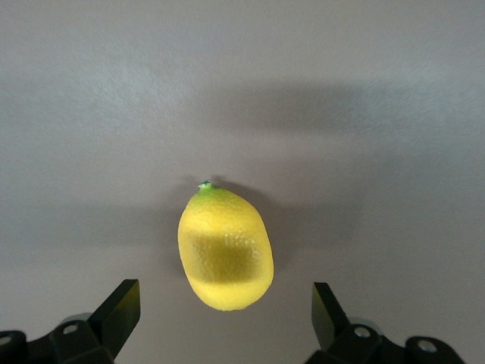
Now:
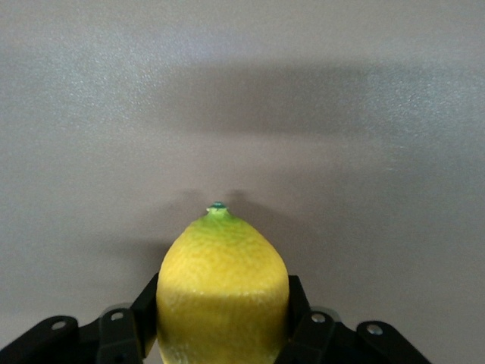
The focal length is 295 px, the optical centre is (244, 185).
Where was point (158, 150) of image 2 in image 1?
[171, 148]
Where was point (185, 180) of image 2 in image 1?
[189, 168]
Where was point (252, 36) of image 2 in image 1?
[233, 73]
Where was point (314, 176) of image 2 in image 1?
[277, 166]
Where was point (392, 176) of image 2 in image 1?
[332, 166]
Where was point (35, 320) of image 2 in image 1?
[80, 270]
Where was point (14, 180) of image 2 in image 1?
[73, 168]
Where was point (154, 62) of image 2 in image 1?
[169, 90]
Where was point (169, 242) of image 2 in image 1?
[177, 212]
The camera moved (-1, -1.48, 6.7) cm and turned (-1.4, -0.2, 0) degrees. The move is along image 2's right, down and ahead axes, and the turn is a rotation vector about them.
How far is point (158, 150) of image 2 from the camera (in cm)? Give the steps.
Match in image 1: (171, 148)
Lens distortion: small
Without the rotation = (171, 148) rotated by (1.4, 0.2, 0) degrees = (172, 141)
Disparity in x = 172 - 158 = 14 px
Pixels from centre = 172 - 244 = -72 px
Depth = (focal length × move right - pixels from centre × move ahead) / disparity = (295 × (-1) - (-72) × 6.7) / 14 = (-295 - (-482.4)) / 14 = 187.4 / 14 = 13.4 cm
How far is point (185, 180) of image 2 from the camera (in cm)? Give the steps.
Match in image 1: (189, 168)
Lens distortion: small
Without the rotation = (189, 168) rotated by (1.4, 0.2, 0) degrees = (190, 161)
Disparity in y = 161 - 180 = -19 px
Pixels from centre = 161 - 185 = -24 px
Depth = (focal length × move down - pixels from centre × move ahead) / disparity = (295 × (-1.48) - (-24) × 6.7) / (-19) = (-436.6 - (-160.8)) / (-19) = -275.8 / (-19) = 14.5 cm
